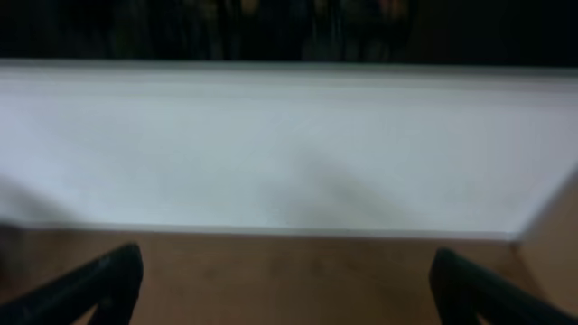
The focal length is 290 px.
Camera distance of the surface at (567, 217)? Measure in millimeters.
543 mm
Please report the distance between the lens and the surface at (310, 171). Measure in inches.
22.5 in
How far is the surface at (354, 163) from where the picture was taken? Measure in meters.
0.555 m
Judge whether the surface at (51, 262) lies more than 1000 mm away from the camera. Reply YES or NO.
NO
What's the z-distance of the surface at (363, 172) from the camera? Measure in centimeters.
57.0 cm
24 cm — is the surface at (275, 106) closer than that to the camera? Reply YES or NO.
NO
